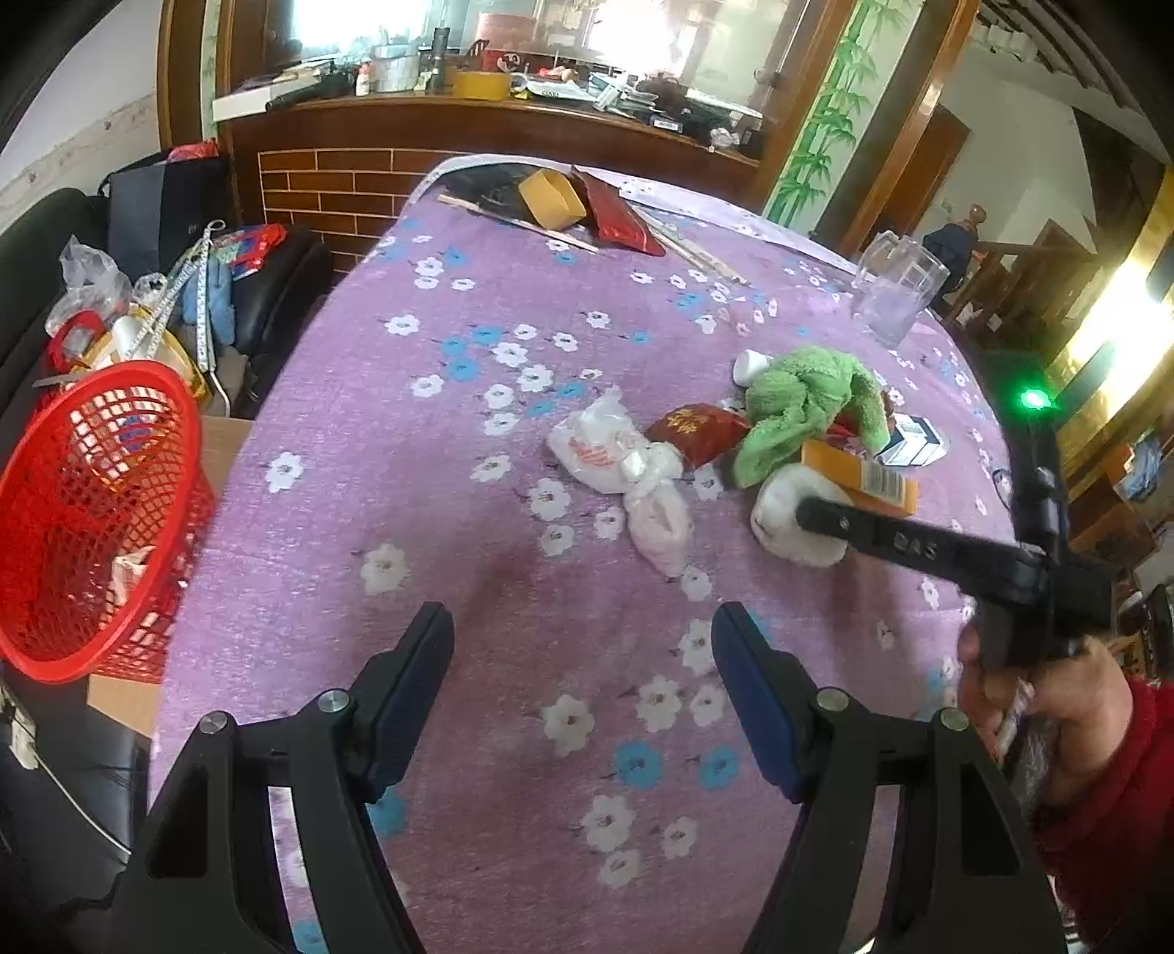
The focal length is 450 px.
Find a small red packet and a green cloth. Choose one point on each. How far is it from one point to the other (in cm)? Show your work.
Small red packet: pixel (703, 432), depth ≈ 25.4 cm
Green cloth: pixel (797, 398), depth ≈ 28.0 cm
Gap across the image ≈ 8.2 cm
Depth gap = 28.0 - 25.4 = 2.6 cm
Total distance = √(gap across the image² + depth gap²) = √(8.2² + 2.6²) = 8.6 cm
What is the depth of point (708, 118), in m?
0.607
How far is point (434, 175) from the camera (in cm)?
41.9
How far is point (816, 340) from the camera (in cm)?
43.2
